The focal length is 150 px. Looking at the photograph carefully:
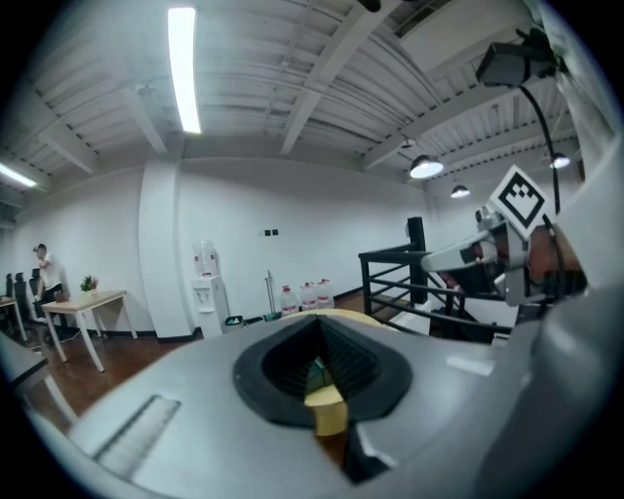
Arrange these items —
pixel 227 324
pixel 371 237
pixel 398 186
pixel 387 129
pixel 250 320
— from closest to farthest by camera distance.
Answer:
pixel 227 324, pixel 250 320, pixel 387 129, pixel 371 237, pixel 398 186

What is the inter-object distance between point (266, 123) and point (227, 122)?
54.5 centimetres

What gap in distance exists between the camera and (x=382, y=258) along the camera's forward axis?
105.9 centimetres

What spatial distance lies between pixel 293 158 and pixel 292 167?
0.15 meters

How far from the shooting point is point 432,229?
4594mm

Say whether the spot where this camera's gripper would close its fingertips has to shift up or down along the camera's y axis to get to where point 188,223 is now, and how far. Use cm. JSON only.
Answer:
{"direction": "up", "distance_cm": 37.6}

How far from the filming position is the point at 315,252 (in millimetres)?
2421

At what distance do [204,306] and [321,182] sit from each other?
2.59m

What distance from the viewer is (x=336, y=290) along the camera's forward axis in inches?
101.46

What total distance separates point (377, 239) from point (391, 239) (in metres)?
0.52

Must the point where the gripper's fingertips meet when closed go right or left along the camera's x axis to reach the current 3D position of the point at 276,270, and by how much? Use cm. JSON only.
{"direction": "left", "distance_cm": 55.9}

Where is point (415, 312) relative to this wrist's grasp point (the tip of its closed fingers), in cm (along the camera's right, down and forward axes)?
(68.8, 38.7, 72.6)

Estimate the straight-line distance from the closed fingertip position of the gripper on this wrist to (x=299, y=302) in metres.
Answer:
2.28

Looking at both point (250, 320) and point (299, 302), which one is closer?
point (250, 320)

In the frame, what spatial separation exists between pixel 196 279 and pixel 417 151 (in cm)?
469.4

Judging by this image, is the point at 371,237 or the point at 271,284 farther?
the point at 371,237

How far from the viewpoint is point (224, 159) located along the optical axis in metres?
1.77

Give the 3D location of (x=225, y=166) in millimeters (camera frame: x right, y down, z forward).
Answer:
(-1285, -1201, 1803)

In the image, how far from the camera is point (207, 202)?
5.612 ft

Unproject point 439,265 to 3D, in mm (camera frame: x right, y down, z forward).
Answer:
(142, 20, 136)

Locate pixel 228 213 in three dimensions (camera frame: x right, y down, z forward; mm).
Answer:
(-1177, -473, 1849)

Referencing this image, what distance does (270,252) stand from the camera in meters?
2.11

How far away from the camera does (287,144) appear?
190.2cm

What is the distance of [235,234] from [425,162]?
2.79 metres

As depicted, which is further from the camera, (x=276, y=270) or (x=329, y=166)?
(x=329, y=166)

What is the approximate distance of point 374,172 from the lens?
3149mm

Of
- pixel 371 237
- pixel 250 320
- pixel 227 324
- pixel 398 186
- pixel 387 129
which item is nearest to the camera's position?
pixel 227 324
